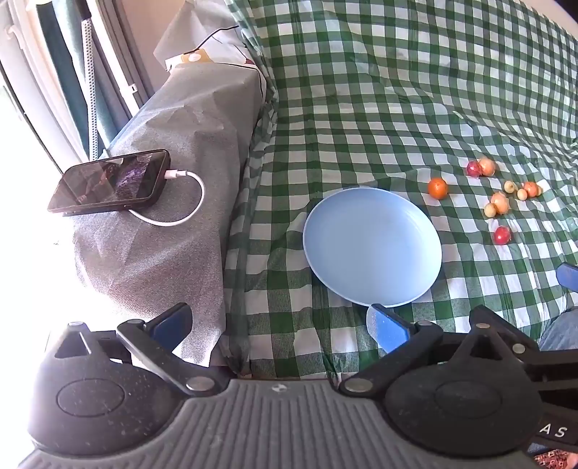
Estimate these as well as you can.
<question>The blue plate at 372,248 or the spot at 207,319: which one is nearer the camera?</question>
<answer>spot at 207,319</answer>
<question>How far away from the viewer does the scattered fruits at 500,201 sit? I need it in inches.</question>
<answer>14.6</answer>
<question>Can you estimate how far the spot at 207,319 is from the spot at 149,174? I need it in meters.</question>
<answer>0.159</answer>
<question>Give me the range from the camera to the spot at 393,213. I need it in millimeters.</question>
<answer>392</answer>
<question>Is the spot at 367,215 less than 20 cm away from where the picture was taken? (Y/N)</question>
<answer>N</answer>
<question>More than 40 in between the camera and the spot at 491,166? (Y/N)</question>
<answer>N</answer>
